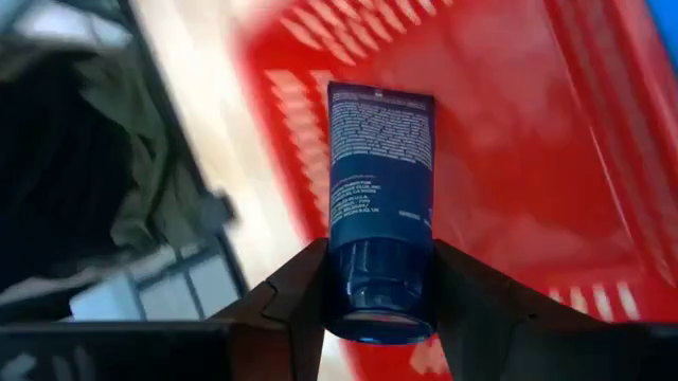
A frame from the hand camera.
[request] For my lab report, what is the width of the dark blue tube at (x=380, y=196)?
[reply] about 2.8 cm
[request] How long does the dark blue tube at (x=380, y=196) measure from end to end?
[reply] about 7.6 cm
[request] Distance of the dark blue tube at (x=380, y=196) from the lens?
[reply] about 9.3 cm
